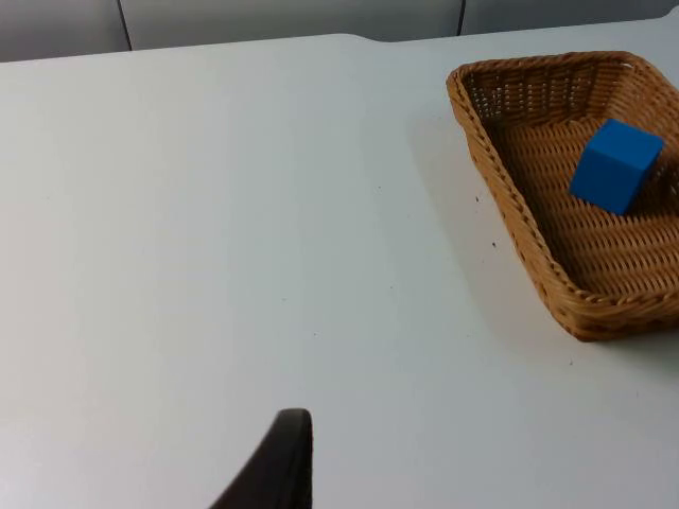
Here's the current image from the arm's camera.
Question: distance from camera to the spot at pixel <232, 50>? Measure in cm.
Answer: approx. 74.0 cm

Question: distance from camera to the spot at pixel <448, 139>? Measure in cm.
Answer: approx. 63.8 cm

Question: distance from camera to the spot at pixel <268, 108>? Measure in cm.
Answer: approx. 66.8 cm

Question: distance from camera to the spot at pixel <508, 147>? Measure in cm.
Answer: approx. 61.1 cm

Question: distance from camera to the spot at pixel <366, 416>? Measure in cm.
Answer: approx. 43.8 cm

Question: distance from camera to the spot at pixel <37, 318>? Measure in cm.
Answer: approx. 48.7 cm

